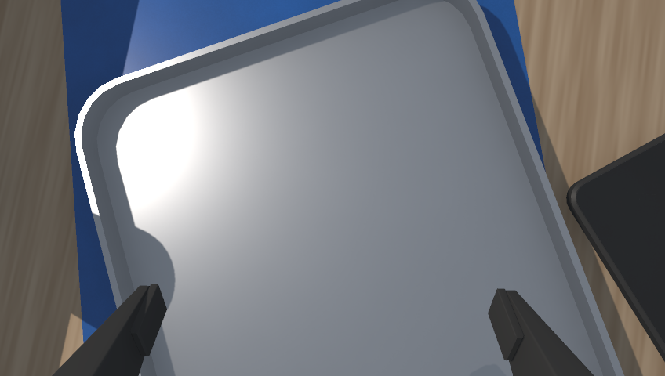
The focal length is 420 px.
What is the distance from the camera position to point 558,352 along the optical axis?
9.7cm

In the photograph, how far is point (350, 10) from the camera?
233 mm

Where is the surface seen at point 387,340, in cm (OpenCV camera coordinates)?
(2.9, 8.0, 22.1)

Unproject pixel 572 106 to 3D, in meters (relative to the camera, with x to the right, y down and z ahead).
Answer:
(0.131, -0.044, 0.229)

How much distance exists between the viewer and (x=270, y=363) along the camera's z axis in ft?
0.74

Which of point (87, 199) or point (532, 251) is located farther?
point (87, 199)

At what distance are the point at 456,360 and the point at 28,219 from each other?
25.2 cm

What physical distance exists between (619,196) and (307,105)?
0.17m

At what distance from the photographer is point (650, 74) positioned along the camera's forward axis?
22.8cm

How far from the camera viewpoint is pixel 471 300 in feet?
0.72

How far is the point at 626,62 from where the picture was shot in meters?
0.23

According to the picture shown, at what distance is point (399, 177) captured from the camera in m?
0.23

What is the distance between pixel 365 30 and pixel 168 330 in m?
0.20

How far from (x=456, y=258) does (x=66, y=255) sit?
0.22 metres

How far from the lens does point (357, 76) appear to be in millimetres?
236

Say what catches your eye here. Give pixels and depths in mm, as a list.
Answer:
- tray (333, 200): 230 mm

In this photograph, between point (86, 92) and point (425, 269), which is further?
point (86, 92)
